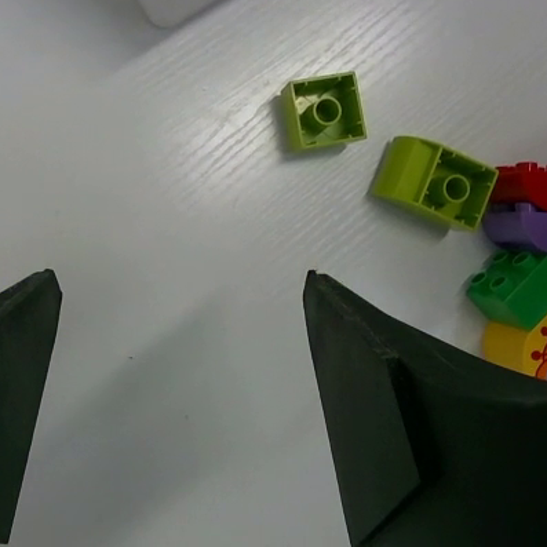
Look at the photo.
Starting your eye at the lime green brick at <323, 105> in the image and moving it to the lime-green brick at <423, 175>, does your gaze move left or right?
Right.
If the robot exchanged the positions of the lime green brick at <323, 105> and the lime-green brick at <423, 175>, would the lime-green brick at <423, 175> appear on the left or right of the lime green brick at <323, 105>?
Left.
